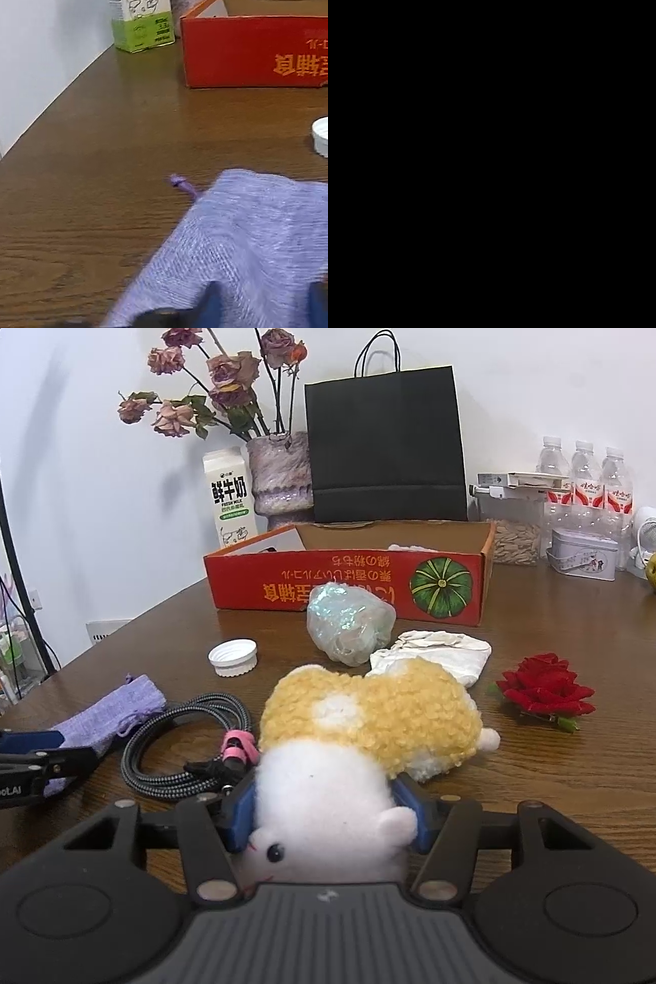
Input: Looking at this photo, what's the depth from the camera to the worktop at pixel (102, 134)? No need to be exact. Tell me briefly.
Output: 342 millimetres or so.
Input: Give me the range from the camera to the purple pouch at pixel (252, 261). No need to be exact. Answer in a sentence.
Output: The depth is 163 millimetres.
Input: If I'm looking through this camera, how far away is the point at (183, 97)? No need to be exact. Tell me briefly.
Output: 388 millimetres.
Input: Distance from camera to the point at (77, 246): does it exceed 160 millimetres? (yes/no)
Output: Yes.
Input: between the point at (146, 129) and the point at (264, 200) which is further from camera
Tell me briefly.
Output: Farther: the point at (146, 129)
